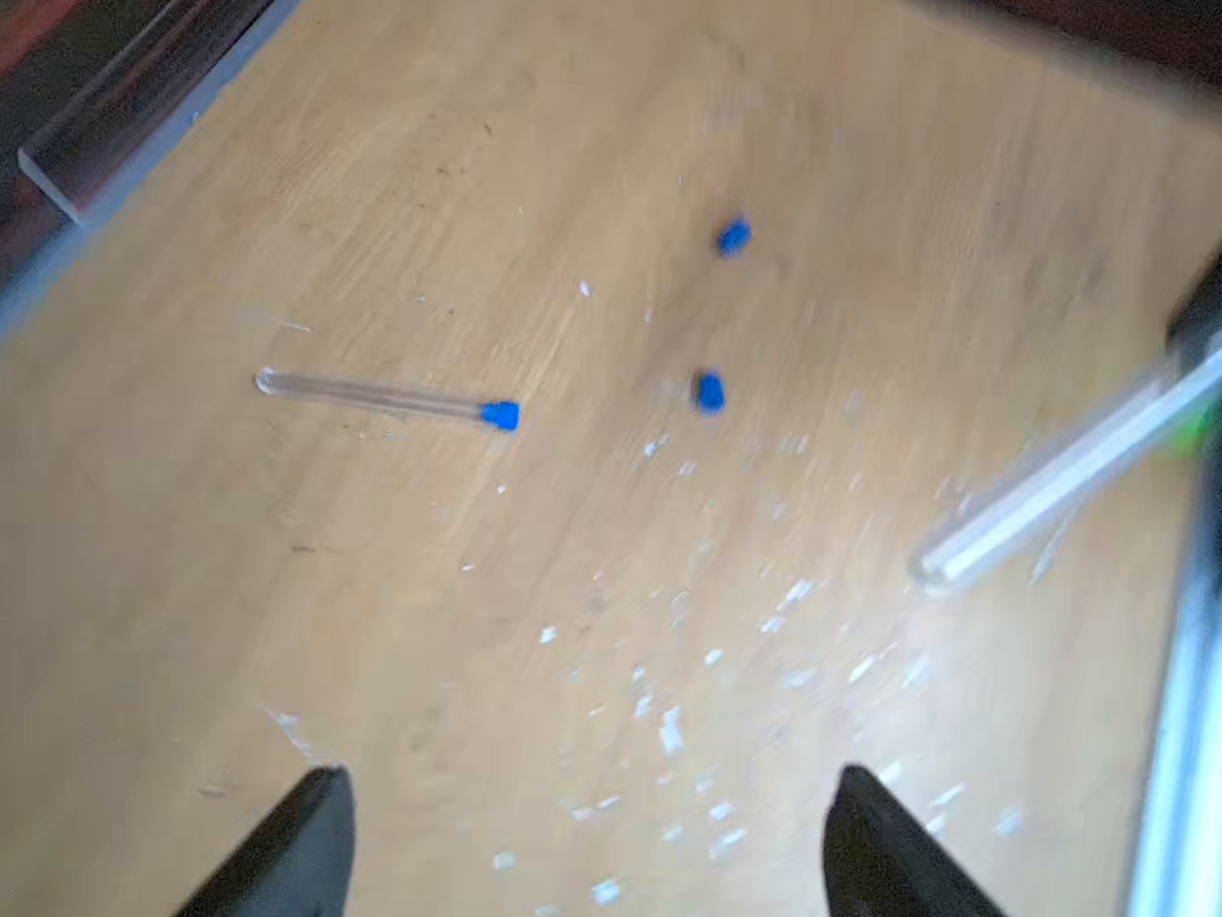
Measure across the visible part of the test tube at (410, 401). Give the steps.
Physical span: about 16.4 cm
Opposite edges: (255, 378), (518, 417)
Span in pixels = sqrt((518 - 255)^2 + (417 - 378)^2) = 266 px
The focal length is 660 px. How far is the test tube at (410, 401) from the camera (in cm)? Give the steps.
Distance from the camera = focal length * physical span / span in pixels = 660 * 16.4 / 266 = 40.7 cm
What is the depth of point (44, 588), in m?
0.359
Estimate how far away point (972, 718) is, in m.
0.362
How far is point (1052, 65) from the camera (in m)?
0.539
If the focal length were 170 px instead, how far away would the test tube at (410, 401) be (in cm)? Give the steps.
Distance from the camera = focal length * physical span / span in pixels = 170 * 16.4 / 266 = 10.5 cm
